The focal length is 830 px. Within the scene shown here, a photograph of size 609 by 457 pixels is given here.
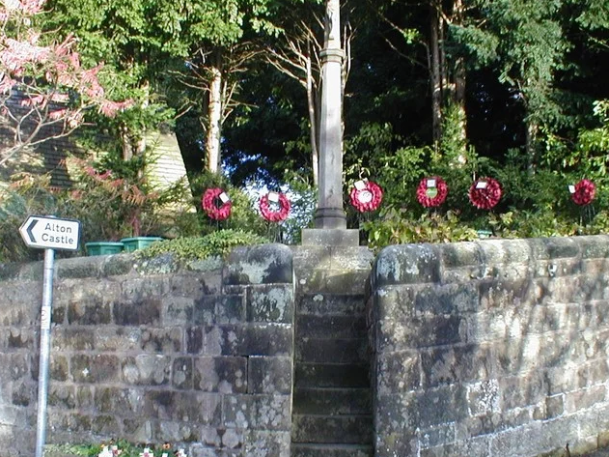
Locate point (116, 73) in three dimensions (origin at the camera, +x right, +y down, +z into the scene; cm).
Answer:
(-299, -246, 1326)

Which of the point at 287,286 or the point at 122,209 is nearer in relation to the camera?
the point at 287,286

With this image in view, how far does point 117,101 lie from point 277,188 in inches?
265

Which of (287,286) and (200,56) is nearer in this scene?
(287,286)

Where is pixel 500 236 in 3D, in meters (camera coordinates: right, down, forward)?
(2.48, 0.10, 10.44)

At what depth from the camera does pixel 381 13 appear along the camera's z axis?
51.8 ft

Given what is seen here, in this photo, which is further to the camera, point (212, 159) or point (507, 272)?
point (212, 159)

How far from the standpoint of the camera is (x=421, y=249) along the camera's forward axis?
6364 mm

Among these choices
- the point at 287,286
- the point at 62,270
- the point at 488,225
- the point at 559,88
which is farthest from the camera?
the point at 559,88

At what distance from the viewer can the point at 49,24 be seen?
1313 centimetres

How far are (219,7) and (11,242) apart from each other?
5517mm

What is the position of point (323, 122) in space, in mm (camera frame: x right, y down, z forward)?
(218, -1198, 9365)

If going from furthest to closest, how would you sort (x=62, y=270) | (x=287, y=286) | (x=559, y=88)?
(x=559, y=88)
(x=62, y=270)
(x=287, y=286)

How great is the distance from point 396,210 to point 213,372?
22.7 feet

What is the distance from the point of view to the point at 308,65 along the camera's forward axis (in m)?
16.0

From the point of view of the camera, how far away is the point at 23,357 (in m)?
8.22

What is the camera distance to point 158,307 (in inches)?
272

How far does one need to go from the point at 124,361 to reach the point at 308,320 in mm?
1648

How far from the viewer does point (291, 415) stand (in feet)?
21.0

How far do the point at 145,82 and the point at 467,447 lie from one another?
9.81 meters

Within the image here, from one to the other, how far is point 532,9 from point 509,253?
677 centimetres

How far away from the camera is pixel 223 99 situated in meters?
17.0

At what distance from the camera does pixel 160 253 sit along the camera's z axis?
276 inches
